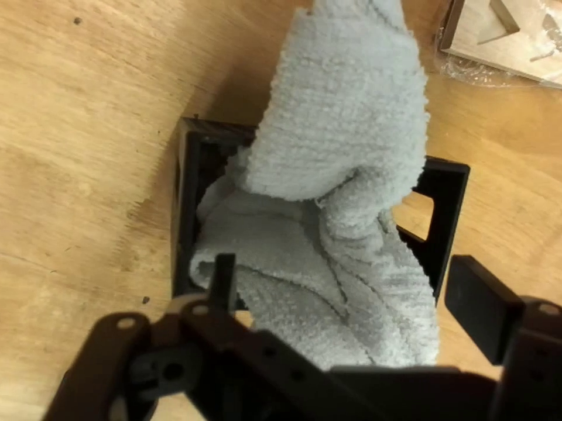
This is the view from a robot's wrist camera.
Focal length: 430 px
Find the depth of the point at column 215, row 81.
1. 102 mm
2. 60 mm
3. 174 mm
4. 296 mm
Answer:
4
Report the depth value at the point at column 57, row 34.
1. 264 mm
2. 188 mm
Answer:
1
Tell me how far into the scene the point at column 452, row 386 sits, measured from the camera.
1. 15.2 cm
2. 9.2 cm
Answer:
2
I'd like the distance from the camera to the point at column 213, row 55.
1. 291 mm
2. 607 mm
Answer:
1
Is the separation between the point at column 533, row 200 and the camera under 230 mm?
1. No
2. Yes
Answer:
1
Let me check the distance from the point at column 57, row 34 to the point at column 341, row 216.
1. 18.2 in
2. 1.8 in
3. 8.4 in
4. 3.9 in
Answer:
3
